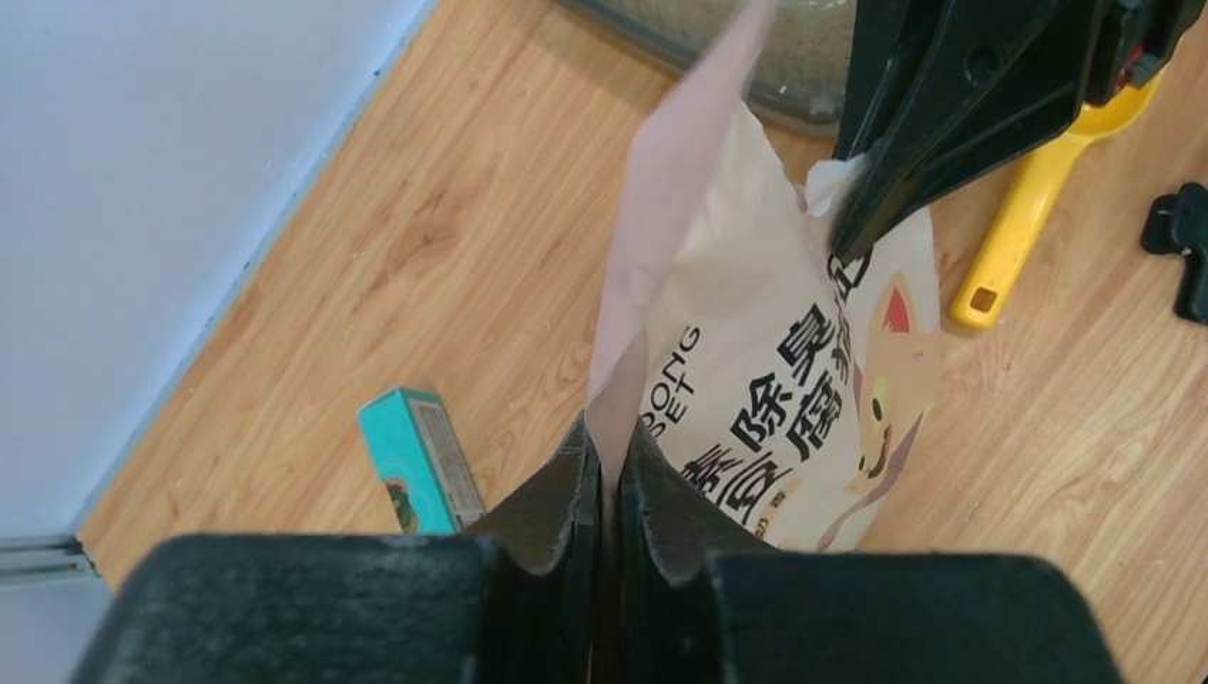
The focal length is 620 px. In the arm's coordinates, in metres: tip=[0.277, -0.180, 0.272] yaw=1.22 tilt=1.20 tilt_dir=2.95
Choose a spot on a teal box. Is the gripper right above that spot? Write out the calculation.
Teal box: pixel (416, 455)
Going straight down, the gripper lands at: (768, 483)
Offset right in the image ≈ -0.224 m
Offset up in the image ≈ 0.017 m
Image right, in the arm's axes = (cos(yaw), sin(yaw)) = (cos(1.22), sin(1.22)) = (0.344, 0.939)
Image up, in the arm's axes = (-sin(yaw), cos(yaw)) = (-0.939, 0.344)
Move = offset right × image right + offset up × image up = -0.224 × (0.344, 0.939) + 0.017 × (-0.939, 0.344) = (-0.093, -0.204) m
Goal = tip + move = (0.277, -0.180) + (-0.093, -0.204) = (0.184, -0.384) m
Distance to move = √((-0.093)² + (-0.204)²) = 0.224 m
Lined up (within 0.02 m)? 0.224 ≥ 0.02, so no
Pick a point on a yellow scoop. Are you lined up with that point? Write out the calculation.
Yellow scoop: pixel (1046, 164)
Going straight down, the gripper lands at: (768, 483)
Offset right in the image ≈ 0.164 m
Offset up in the image ≈ 0.163 m
Image right, in the arm's axes = (cos(yaw), sin(yaw)) = (cos(1.22), sin(1.22)) = (0.344, 0.939)
Image up, in the arm's axes = (-sin(yaw), cos(yaw)) = (-0.939, 0.344)
Move = offset right × image right + offset up × image up = 0.164 × (0.344, 0.939) + 0.163 × (-0.939, 0.344) = (-0.097, 0.210) m
Goal = tip + move = (0.277, -0.180) + (-0.097, 0.210) = (0.180, 0.030) m
Distance to move = √((-0.097)² + 0.210²) = 0.231 m
Lined up (within 0.02 m)? 0.231 ≥ 0.02, so no
